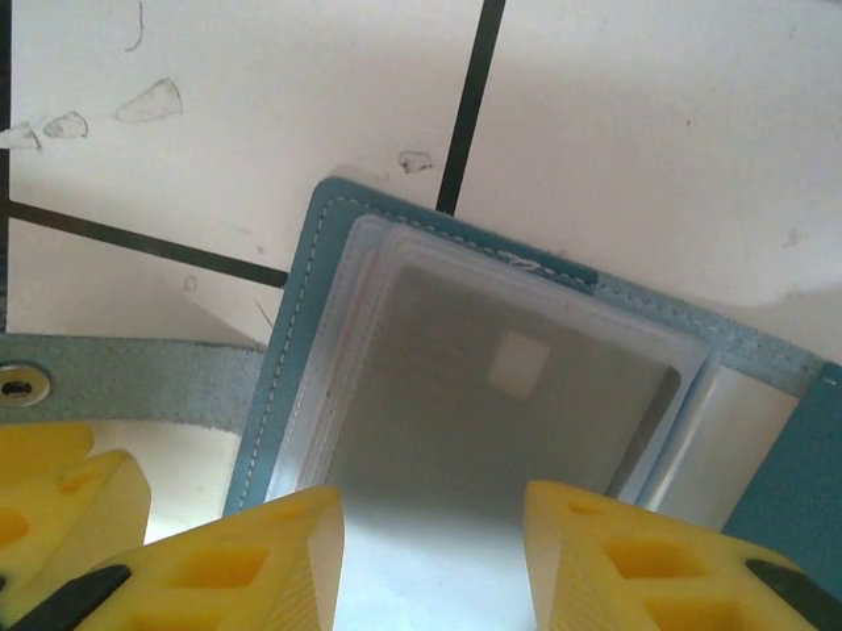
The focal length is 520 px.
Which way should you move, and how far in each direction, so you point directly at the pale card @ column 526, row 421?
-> 0.019 m right, then 0.009 m up
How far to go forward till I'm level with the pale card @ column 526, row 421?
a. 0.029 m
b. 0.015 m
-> b.
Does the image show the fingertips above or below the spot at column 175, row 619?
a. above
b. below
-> a.
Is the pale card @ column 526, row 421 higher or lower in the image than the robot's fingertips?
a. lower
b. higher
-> b.
